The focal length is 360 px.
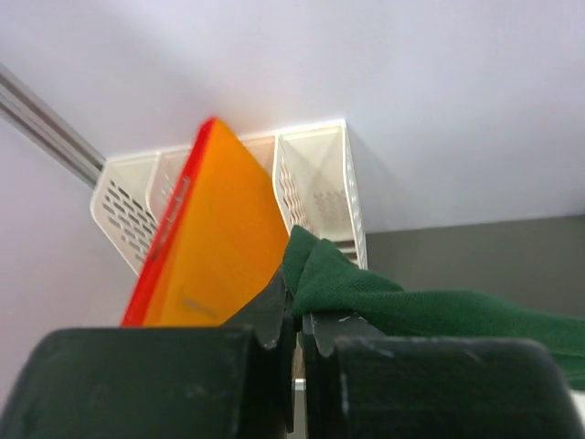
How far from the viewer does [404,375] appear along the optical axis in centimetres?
3.1

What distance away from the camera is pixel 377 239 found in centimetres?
62.8

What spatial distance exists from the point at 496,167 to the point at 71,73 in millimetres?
516

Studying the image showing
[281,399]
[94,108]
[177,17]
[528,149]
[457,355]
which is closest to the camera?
[457,355]

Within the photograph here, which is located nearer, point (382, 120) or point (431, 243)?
point (382, 120)

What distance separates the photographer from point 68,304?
1.433ft

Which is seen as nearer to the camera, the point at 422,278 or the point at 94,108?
the point at 94,108

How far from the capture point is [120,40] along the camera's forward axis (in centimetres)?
33.1

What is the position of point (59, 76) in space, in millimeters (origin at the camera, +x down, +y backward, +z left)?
(-150, -367, 247)

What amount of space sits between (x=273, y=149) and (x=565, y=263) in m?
0.466

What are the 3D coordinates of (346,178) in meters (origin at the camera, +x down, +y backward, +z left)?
(-0.045, -0.394, -0.055)

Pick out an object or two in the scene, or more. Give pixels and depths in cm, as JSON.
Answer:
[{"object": "white rack", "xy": [320, 183], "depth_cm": 51.0}, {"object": "dark green sleeve", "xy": [393, 297], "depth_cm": 11.5}]

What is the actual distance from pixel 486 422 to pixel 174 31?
37.2cm

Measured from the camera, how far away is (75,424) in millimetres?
29

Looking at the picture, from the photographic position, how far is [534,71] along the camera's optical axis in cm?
34.6

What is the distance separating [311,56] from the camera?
0.341 meters

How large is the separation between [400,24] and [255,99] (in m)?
0.162

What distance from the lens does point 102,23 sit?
318 mm
